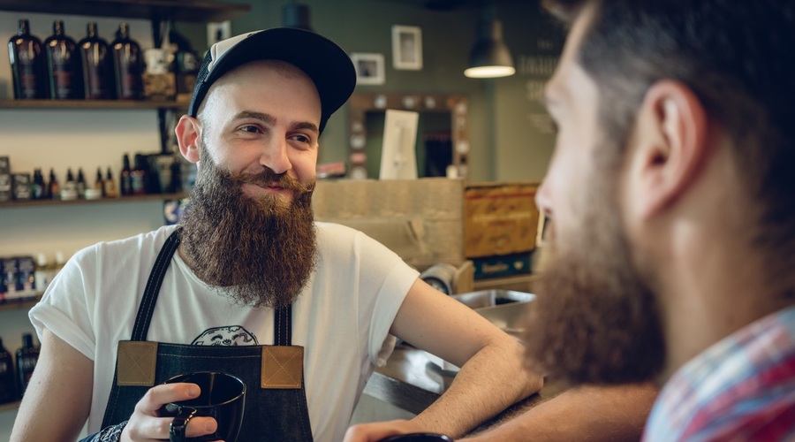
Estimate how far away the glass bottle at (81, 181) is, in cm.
366.8
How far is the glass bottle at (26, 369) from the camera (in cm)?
338.5
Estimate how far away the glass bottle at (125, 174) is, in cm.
374.0
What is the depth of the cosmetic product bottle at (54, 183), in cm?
360.9
